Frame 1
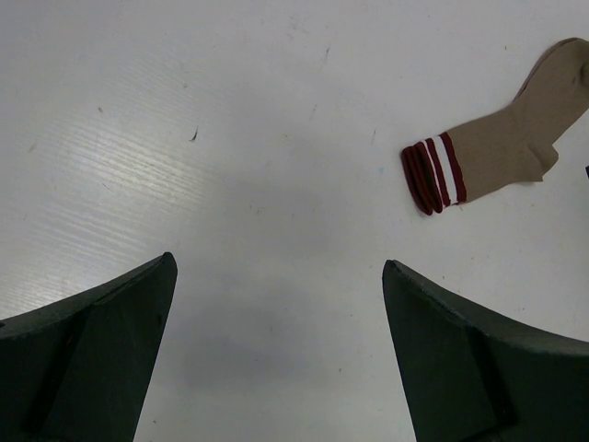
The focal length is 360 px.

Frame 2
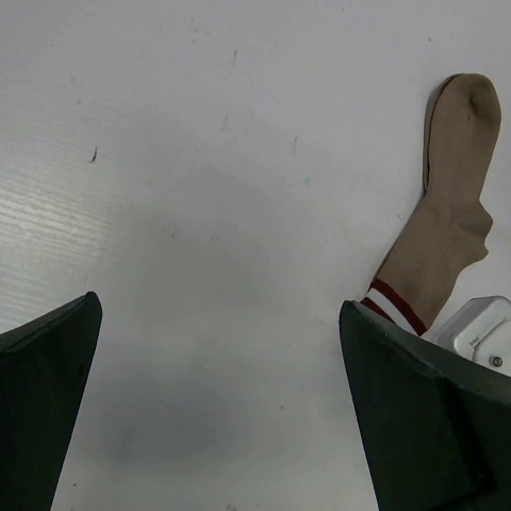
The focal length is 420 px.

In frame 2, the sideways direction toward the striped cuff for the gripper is right.
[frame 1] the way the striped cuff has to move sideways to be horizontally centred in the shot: left.
